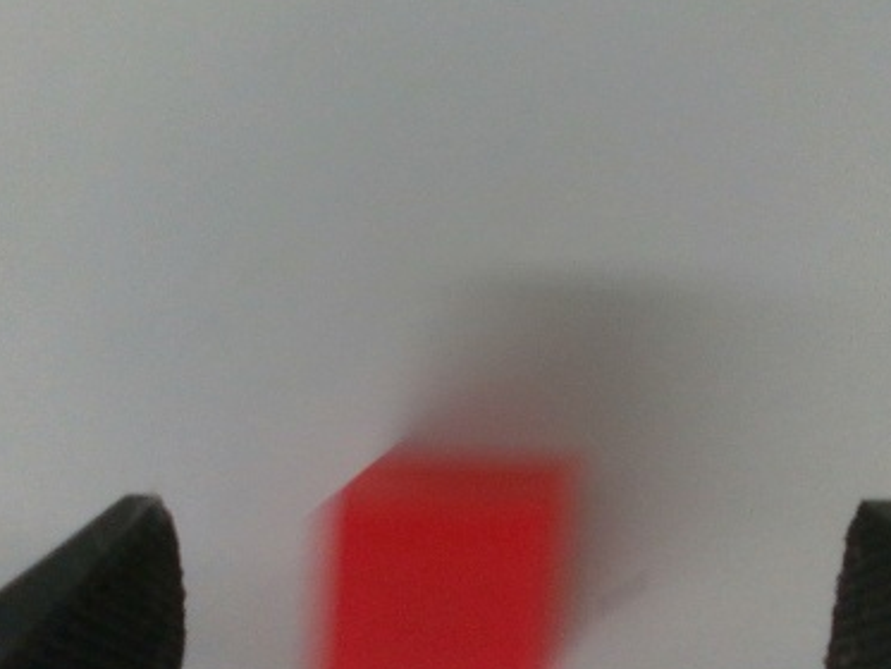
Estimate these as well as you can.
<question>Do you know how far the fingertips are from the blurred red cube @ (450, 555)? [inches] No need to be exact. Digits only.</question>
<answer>5</answer>
